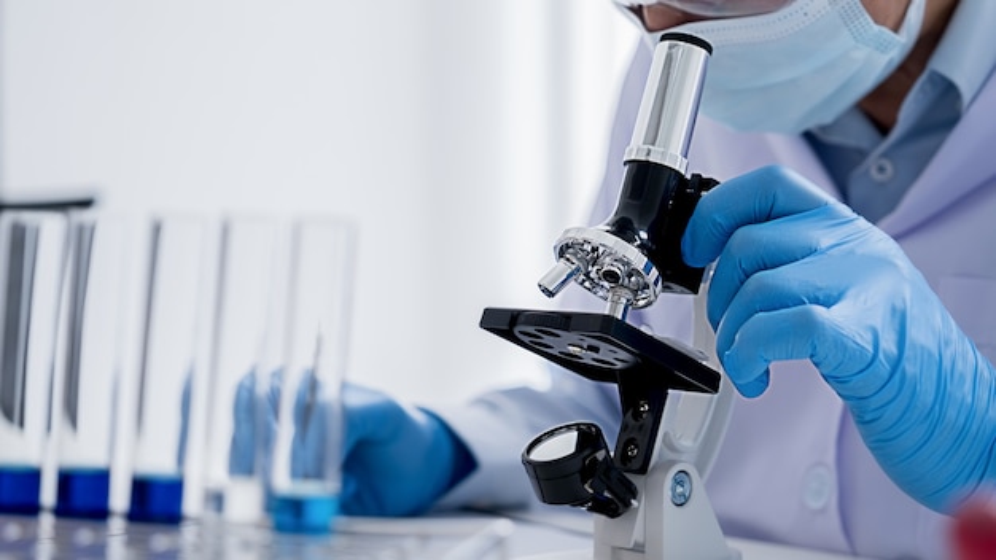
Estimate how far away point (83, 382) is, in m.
0.897
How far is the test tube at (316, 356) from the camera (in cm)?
88.2
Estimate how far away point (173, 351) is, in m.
0.892
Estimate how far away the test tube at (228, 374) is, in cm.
88.7
